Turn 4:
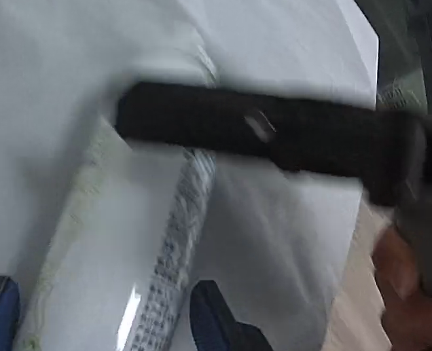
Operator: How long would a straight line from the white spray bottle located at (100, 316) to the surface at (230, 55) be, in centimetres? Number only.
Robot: 20.2
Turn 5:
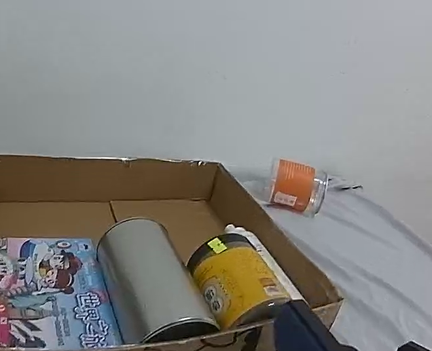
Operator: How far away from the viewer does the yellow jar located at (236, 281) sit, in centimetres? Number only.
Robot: 40.0
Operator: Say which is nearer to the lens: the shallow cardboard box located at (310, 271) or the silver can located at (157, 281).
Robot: silver can
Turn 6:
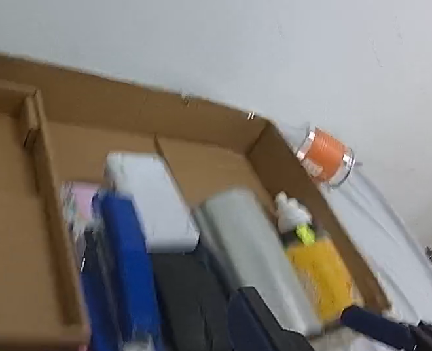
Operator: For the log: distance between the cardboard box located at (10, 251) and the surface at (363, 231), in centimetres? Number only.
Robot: 63.9
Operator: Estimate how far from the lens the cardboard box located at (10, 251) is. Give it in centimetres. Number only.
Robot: 24.8
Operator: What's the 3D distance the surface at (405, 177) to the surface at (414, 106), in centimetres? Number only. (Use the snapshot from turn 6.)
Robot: 39.2
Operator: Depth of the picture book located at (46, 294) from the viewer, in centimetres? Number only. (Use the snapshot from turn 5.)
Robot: 35.5
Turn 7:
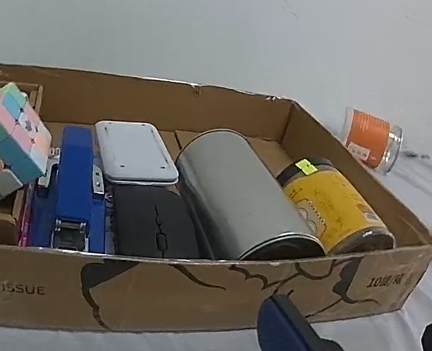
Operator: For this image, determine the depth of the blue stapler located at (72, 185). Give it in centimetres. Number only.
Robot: 26.1
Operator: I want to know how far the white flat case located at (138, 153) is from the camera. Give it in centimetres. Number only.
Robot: 36.9
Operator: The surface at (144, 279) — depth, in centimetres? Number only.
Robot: 23.7
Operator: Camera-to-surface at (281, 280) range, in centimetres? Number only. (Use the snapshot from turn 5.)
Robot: 43.7
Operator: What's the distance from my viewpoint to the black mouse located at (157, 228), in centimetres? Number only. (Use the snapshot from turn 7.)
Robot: 28.3
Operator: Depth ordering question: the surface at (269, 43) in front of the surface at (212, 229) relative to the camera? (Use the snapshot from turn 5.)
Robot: no
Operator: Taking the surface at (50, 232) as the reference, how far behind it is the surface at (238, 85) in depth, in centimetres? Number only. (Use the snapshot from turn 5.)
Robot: 27.7
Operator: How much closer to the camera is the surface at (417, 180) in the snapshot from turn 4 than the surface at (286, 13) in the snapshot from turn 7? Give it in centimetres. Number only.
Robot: 59.8
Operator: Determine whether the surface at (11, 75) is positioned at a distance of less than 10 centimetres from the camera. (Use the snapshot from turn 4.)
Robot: no
